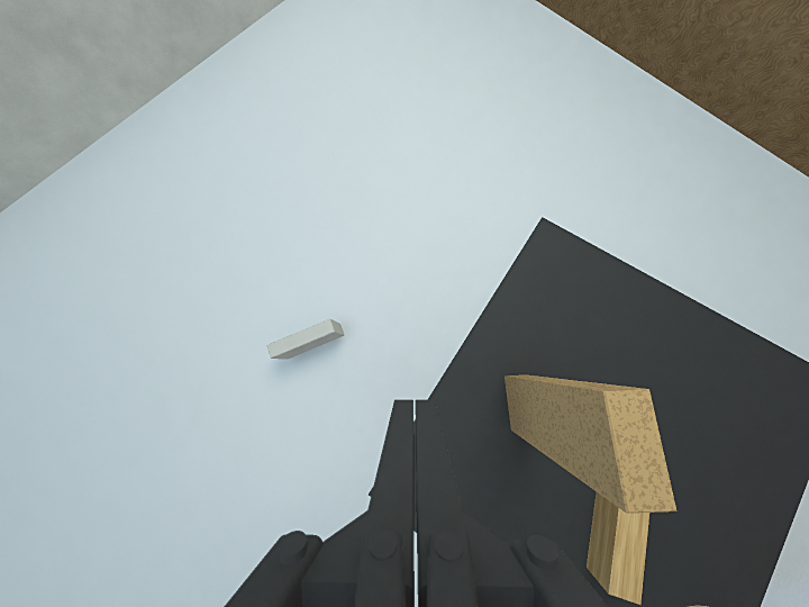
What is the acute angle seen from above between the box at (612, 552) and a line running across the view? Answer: 74°.
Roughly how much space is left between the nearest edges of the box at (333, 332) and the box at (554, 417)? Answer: 18 cm.
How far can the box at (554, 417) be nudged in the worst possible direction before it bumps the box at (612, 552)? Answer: 7 cm.
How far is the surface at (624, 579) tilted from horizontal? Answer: 0°.
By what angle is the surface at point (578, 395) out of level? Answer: 90°.
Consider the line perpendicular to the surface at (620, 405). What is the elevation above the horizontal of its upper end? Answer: 90°.
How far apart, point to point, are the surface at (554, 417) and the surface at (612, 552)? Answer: 15 cm.
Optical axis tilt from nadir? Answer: 12°.
